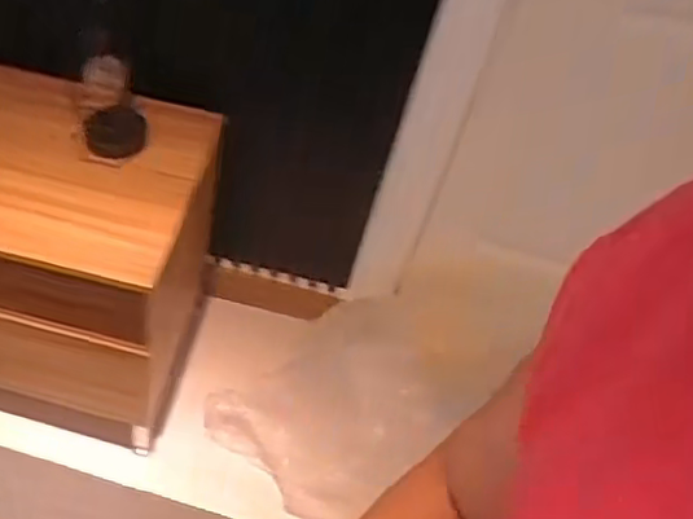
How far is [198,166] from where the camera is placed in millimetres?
1218

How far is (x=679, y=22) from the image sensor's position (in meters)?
1.19

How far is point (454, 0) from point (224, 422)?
0.76 meters

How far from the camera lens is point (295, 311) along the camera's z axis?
63.67 inches

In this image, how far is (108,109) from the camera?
1.15 meters

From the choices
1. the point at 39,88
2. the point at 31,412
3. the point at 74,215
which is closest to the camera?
the point at 74,215

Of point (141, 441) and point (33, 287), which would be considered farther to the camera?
point (141, 441)

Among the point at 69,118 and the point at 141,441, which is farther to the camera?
the point at 141,441

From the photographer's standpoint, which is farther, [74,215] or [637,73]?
[637,73]

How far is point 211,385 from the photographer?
1.41 meters

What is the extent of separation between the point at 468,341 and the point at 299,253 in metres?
0.40

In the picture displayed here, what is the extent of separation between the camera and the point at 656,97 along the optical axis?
1281 millimetres

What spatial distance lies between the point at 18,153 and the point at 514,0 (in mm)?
706

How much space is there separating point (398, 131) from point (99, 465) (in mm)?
770

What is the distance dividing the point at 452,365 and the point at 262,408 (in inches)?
12.91

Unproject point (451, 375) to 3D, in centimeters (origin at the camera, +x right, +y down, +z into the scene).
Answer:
(16.0, 19.0, 133.7)

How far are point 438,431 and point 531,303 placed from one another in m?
0.27

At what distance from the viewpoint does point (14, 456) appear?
4.141 feet

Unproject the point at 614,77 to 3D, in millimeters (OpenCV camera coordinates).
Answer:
(358, -249, 1249)

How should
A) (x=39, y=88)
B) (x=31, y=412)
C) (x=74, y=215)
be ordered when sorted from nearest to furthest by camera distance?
(x=74, y=215), (x=39, y=88), (x=31, y=412)

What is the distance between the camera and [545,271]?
141.4 cm

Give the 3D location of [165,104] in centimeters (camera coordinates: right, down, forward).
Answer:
(-27.9, -23.8, 121.4)

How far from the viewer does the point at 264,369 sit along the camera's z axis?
4.601 feet
